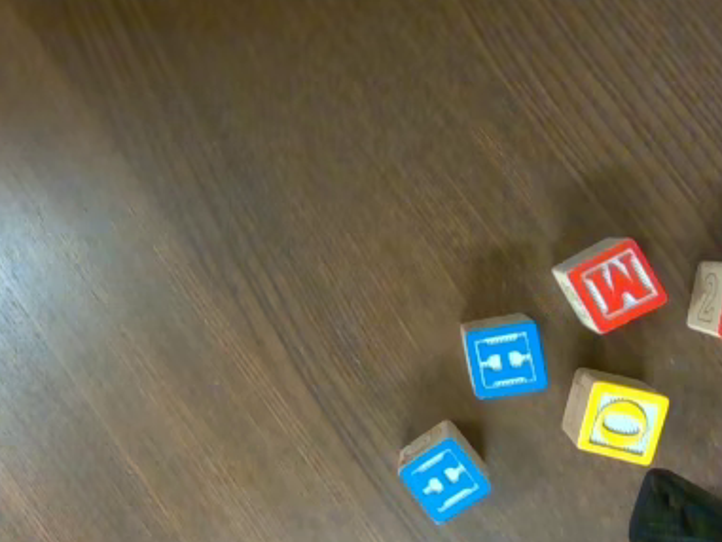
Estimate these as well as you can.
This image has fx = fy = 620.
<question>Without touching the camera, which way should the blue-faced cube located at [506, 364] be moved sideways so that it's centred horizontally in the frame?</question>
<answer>Left.</answer>
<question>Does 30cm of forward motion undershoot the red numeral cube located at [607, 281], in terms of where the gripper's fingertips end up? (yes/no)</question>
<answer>No.</answer>
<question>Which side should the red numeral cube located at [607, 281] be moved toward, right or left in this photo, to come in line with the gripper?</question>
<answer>Left.</answer>
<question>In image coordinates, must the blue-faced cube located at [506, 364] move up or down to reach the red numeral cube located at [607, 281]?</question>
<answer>Up.</answer>
